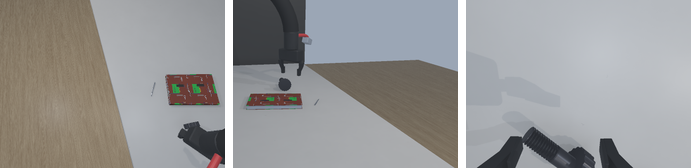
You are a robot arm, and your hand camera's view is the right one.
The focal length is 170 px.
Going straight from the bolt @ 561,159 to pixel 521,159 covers 71 mm.
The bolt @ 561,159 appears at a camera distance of 172 mm.
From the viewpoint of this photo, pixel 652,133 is 201 mm away.
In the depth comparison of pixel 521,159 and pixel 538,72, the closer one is pixel 538,72.
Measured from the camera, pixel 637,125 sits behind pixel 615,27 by 39 mm.
